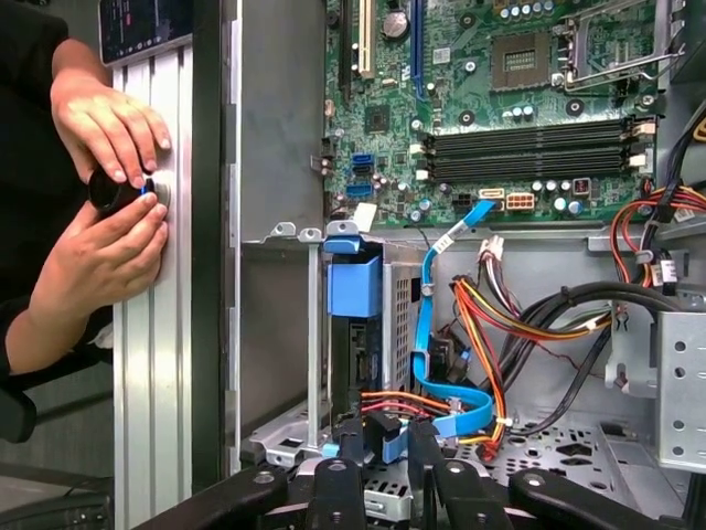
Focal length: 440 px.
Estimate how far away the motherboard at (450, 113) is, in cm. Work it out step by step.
Actual size ≈ 24.5 cm
Endpoints: (324, 113), (658, 113)
Size in the image = 658 - 324 = 334 px
Depth = focal length · actual size / size in the image = 440 · 24.5 / 334 = 32.3 cm
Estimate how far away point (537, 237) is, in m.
0.33
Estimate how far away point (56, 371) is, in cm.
90.3
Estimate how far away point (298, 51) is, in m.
0.34
